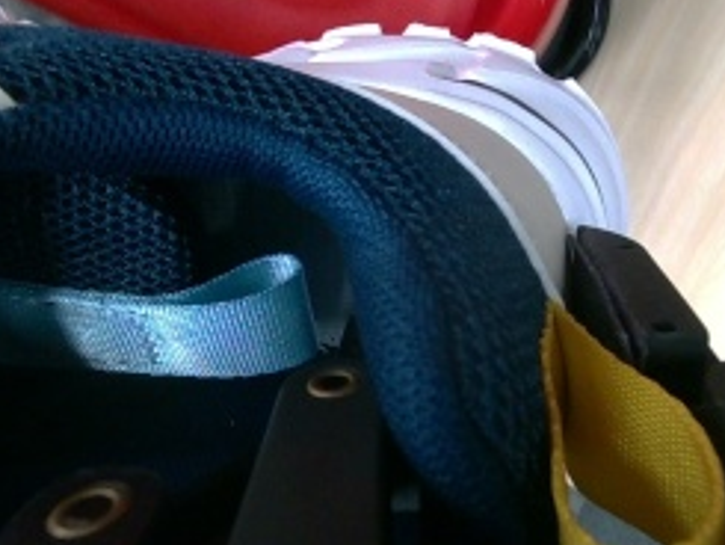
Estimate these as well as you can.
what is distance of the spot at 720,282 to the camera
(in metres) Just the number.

0.456

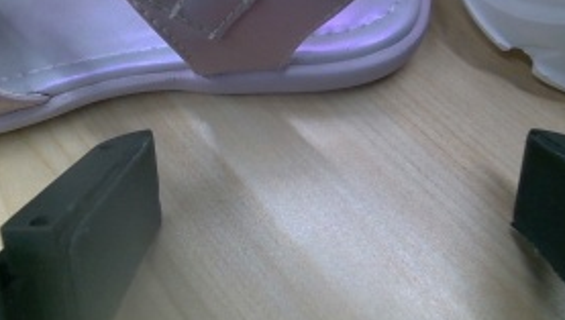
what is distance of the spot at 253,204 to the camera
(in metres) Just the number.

0.102

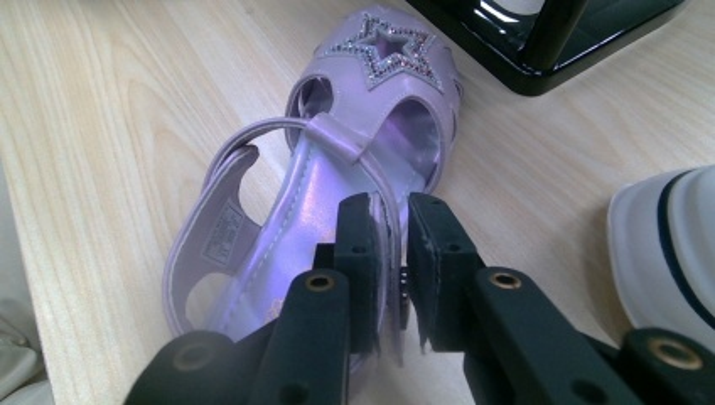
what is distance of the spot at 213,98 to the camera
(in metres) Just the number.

0.193

